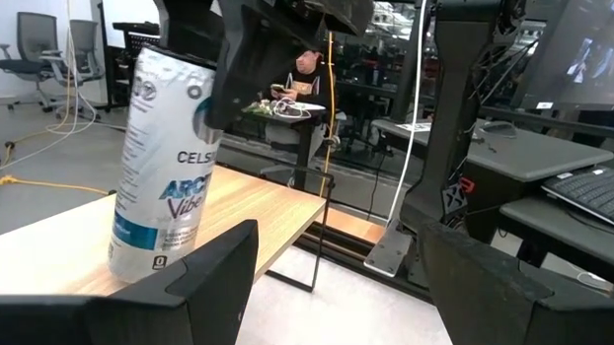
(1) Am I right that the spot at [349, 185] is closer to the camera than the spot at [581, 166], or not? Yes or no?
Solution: No.
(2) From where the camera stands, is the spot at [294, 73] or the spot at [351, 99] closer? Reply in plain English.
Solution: Between the spot at [294, 73] and the spot at [351, 99], the one closer to the camera is the spot at [294, 73].
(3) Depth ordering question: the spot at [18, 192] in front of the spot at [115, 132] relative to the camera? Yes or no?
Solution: Yes.
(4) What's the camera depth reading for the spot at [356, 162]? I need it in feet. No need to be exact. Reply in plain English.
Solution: The depth of the spot at [356, 162] is 11 feet.
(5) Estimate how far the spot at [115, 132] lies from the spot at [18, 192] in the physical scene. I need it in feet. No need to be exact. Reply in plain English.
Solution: The 3D distance between the spot at [18, 192] and the spot at [115, 132] comes to 5 feet.
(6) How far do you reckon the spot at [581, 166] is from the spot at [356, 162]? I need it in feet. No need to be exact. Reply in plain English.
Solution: Taking depth into account, the spot at [581, 166] and the spot at [356, 162] are 8 feet apart.
